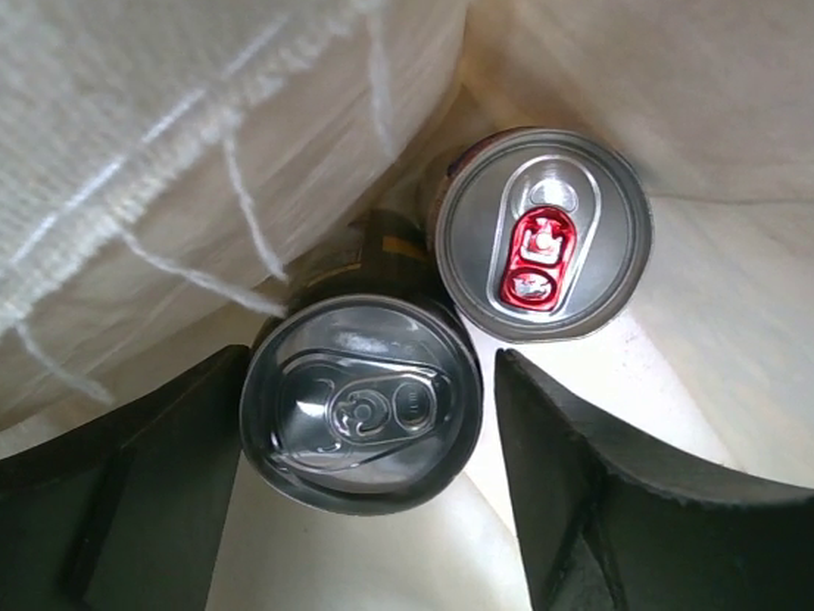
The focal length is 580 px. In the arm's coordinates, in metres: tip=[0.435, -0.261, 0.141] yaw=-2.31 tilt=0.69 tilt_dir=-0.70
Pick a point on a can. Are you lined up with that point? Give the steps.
Can: pixel (536, 214)
Going straight down, the gripper lands at: (372, 357)
Error right in the image ~ 0.038 m
Error up in the image ~ 0.039 m
Image right, in the arm's axes = (cos(yaw), sin(yaw)) = (cos(-2.31), sin(-2.31)) = (-0.674, -0.739)
Image up, in the arm's axes = (-sin(yaw), cos(yaw)) = (0.739, -0.674)
Move = error right * image right + error up * image up = 0.038 * (-0.674, -0.739) + 0.039 * (0.739, -0.674) = (0.003, -0.054) m
New position = tip + move = (0.435, -0.261) + (0.003, -0.054) = (0.438, -0.315) m
Length of the move = sqrt(0.003**2 + (-0.054)**2) = 0.054 m
Lined up (within 0.02 m)? 0.054 >= 0.02, so no
